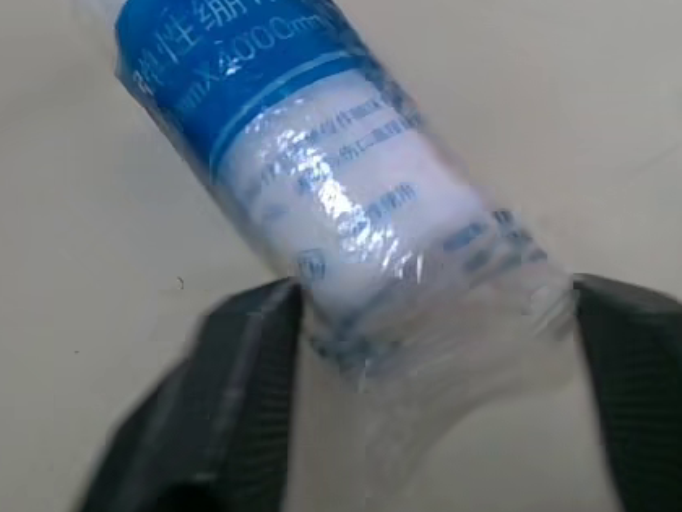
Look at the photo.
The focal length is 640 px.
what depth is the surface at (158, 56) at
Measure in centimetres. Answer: Around 10.8 cm.
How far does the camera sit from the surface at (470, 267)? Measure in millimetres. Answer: It's 98 mm away.
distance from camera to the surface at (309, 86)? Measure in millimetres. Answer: It's 102 mm away.
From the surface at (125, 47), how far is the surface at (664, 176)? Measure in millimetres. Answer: I'd say 103 mm.
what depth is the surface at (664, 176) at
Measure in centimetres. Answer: Depth: 12.1 cm.
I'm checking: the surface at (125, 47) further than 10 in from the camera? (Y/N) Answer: N
